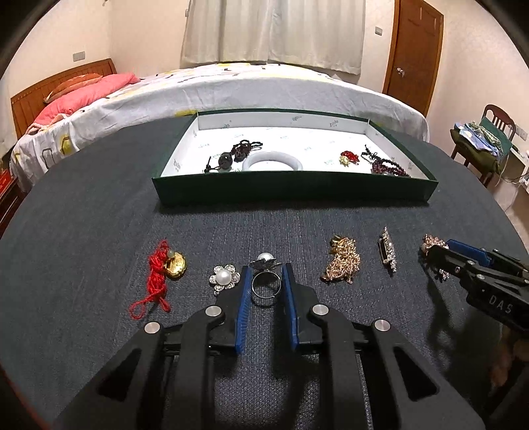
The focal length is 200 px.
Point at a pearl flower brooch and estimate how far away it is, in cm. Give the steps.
Position in the image: (224, 278)
Opposite edges: (210, 284), (236, 270)
Apparent size = √((236 − 210)² + (284 − 270)²) = 30 px
Real size ≈ 2.0 cm
Distance = focal length × real size ÷ apparent size = 200 × 2.0 ÷ 30 = 13.3 cm
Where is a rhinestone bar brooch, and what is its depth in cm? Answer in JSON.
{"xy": [386, 253], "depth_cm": 15.0}
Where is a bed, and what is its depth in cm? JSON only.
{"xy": [231, 89], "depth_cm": 47.3}
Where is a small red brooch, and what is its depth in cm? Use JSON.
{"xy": [349, 156], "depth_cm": 26.0}
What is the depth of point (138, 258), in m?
0.14
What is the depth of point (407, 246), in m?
0.16
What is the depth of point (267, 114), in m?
0.32
